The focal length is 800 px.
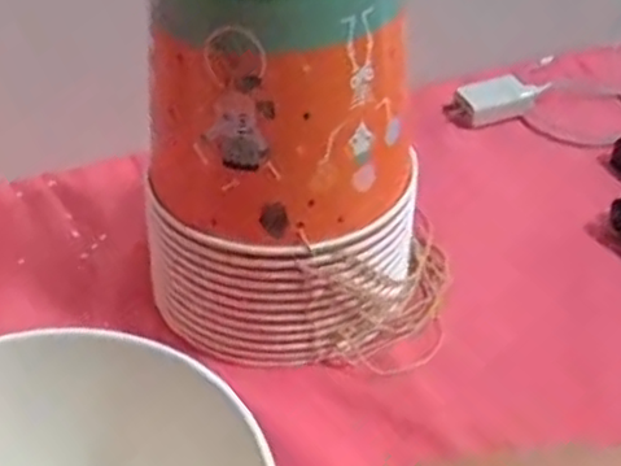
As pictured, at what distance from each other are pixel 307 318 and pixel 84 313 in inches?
6.05

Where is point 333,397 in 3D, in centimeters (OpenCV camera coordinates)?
(1.3, 9.3, 45.7)

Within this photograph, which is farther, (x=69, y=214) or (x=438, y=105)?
(x=438, y=105)

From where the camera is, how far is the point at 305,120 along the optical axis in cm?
38.5

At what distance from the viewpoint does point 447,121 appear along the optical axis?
0.708 metres

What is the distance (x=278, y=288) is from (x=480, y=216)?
0.280m

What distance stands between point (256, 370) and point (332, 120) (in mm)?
164

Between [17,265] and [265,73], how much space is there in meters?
0.257

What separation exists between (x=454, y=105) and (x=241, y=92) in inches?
14.44

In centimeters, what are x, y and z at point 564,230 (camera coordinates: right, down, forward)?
(18.7, -0.2, 61.4)

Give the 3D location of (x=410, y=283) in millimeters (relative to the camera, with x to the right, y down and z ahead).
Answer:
(63, 32, 521)

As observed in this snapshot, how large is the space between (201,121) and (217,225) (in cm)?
5.8

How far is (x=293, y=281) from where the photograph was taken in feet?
1.410

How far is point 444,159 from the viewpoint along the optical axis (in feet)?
2.280

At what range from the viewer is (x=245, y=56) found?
365 mm

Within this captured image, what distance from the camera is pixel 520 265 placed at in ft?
2.088

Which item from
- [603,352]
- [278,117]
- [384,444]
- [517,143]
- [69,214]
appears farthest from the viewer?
[517,143]

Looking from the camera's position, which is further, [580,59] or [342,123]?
[580,59]

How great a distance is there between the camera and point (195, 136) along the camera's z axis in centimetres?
40.3

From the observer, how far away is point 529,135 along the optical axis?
67.5 cm

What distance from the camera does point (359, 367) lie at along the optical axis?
470 millimetres

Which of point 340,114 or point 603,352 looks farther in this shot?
point 603,352

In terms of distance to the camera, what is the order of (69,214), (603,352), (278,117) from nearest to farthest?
(278,117)
(603,352)
(69,214)
